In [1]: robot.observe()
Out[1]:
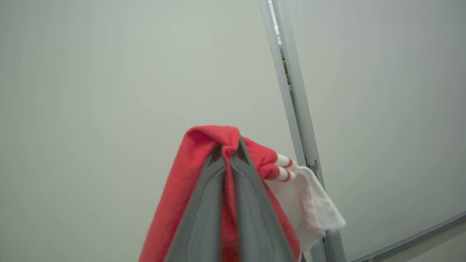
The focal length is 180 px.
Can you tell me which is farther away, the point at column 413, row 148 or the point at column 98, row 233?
point at column 413, row 148

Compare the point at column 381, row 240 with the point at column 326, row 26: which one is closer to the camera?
point at column 326, row 26

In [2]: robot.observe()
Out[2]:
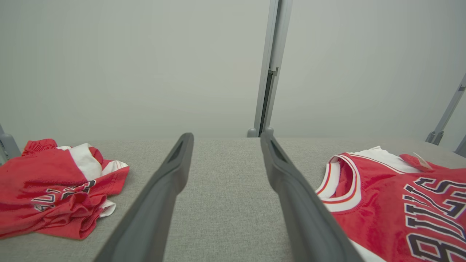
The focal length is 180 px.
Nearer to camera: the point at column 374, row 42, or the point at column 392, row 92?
point at column 374, row 42

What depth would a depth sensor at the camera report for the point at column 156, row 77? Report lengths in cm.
66.8

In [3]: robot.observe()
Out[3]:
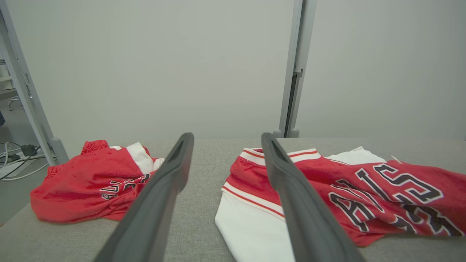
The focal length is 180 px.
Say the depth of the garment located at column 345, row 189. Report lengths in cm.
23.1

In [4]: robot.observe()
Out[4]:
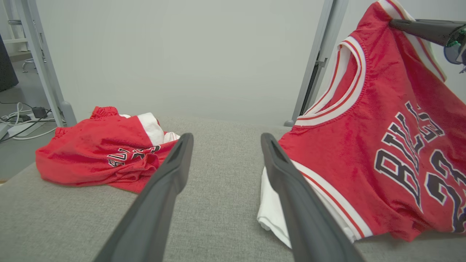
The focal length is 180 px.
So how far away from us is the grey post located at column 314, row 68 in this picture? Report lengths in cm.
71.1

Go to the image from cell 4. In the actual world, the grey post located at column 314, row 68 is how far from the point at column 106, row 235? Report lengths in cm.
79.7

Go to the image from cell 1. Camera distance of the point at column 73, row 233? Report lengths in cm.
53.7

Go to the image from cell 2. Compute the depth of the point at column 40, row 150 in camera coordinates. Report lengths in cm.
30.3

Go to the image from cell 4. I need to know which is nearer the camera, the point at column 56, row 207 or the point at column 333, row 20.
point at column 56, row 207

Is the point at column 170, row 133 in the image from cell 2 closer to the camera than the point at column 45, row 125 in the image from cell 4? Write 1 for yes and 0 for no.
1

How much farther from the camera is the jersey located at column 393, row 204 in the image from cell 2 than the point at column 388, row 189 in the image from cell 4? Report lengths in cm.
3.1

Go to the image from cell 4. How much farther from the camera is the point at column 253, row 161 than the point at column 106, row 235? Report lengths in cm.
12.7

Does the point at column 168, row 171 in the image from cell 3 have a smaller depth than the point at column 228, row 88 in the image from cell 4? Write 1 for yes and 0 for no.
1

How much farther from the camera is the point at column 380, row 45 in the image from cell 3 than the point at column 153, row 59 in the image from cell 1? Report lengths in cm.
16.1

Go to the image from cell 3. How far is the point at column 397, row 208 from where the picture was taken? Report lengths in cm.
21.2

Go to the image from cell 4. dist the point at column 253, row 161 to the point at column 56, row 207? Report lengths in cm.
27.4

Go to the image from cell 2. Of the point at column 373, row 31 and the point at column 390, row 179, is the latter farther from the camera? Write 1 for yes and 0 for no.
0

